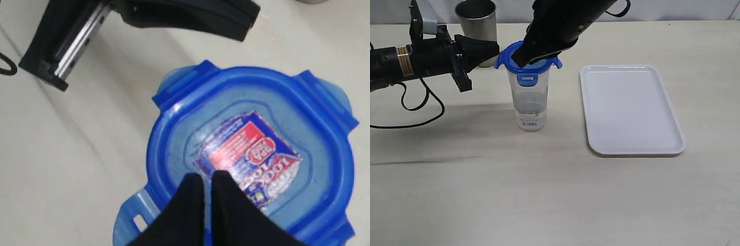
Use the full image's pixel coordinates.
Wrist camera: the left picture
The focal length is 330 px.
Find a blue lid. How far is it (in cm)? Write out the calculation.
Pixel: (295, 126)
Endpoints: (147, 155), (354, 174)
Apparent size = sqrt((354 - 147)**2 + (174 - 155)**2) = 208 px
True size ~ 8.4 cm
Depth = focal length * true size / apparent size = 330 * 8.4 / 208 = 13.3 cm
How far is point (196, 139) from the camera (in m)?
0.140
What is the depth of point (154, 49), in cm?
33.6
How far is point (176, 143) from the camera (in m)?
0.140
